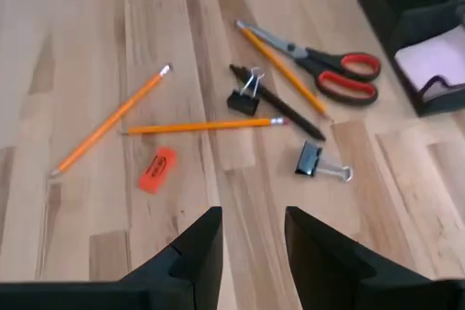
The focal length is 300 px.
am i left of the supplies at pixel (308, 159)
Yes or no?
Yes
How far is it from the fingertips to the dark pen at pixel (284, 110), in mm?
Approximately 237 millimeters
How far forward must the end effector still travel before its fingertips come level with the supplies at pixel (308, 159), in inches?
Approximately 7 inches
